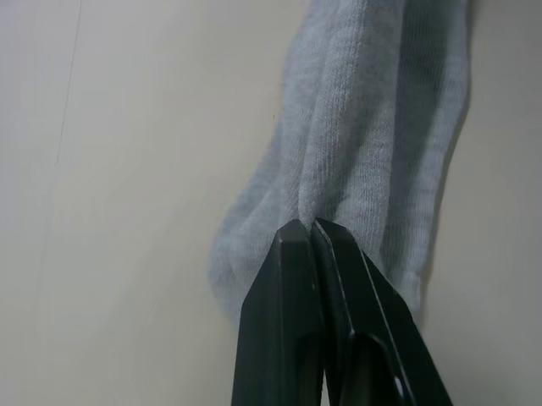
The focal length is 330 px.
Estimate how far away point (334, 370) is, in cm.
6.1
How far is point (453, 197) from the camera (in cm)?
11.1
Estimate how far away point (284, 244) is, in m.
0.075
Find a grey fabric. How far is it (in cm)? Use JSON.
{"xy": [375, 84], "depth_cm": 10.0}
